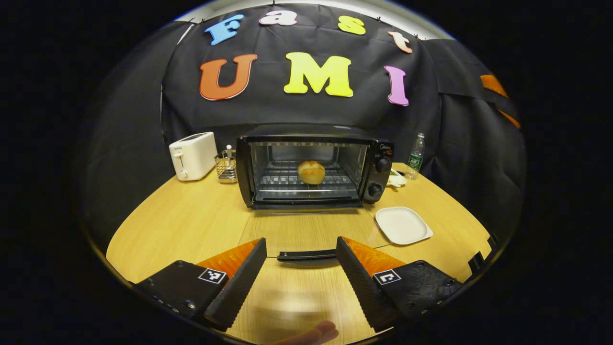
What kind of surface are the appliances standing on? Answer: They are standing on a light wooden table.
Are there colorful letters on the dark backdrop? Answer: Yes, there are.
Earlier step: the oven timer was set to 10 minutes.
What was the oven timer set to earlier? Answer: The oven timer was set to 10 minutes.
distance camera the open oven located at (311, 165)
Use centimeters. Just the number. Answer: 35.6
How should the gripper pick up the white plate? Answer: Grip it gently by the rim.
